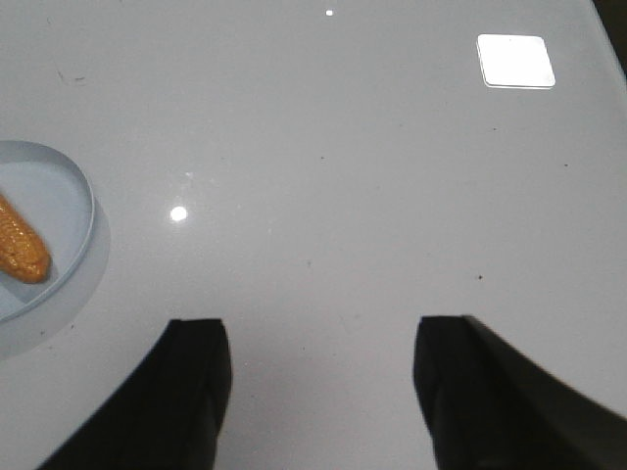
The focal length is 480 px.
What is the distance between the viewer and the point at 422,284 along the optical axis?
1.368 ft

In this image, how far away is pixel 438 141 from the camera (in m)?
0.494

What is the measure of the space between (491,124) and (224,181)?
281 mm

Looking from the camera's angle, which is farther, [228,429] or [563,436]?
[228,429]

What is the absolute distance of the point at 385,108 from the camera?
51.3cm

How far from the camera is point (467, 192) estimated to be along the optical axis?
465 mm

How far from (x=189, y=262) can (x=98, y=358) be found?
0.102 metres

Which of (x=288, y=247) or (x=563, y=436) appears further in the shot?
(x=288, y=247)

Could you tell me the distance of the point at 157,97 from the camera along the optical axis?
1.672 feet

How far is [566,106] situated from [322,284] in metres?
0.337

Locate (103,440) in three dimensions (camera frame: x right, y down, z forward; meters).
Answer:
(-0.032, 0.034, 0.076)

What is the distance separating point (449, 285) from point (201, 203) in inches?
9.25

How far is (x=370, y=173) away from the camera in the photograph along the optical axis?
0.471 metres

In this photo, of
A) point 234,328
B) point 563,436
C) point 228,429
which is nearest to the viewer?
point 563,436

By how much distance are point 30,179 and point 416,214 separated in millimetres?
362

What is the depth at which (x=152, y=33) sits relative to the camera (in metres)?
0.555

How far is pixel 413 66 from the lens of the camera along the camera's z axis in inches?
21.45

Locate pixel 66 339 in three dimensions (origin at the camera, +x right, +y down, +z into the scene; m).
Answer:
(-0.193, 0.091, 0.385)

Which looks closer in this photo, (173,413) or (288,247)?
(173,413)

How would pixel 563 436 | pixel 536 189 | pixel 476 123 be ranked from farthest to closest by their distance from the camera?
pixel 476 123 > pixel 536 189 > pixel 563 436

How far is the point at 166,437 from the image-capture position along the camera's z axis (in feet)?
0.252

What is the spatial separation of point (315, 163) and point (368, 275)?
128 mm

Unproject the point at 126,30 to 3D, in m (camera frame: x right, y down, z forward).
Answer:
(-0.209, -0.220, 0.556)
